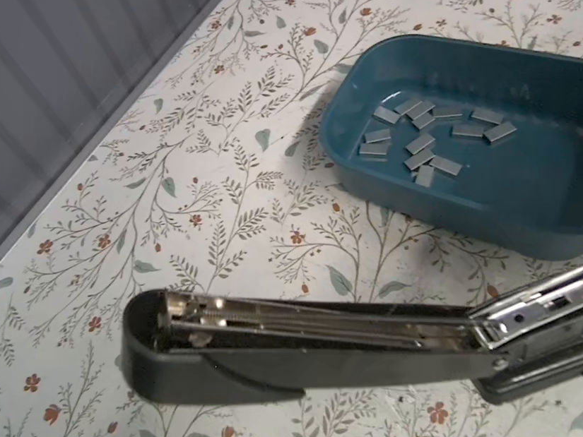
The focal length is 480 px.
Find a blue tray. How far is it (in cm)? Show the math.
Pixel: (543, 188)
Opposite edges: (465, 233), (507, 48)
Size in pixels = √((507 − 465)² + (233 − 48)²) = 190 px
Real size ≈ 17.0 cm
Distance from the camera = focal length × real size ÷ size in pixels = 480 × 17.0 ÷ 190 = 42.9 cm
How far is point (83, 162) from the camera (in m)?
0.619
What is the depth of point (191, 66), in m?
0.653
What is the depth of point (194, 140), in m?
0.573
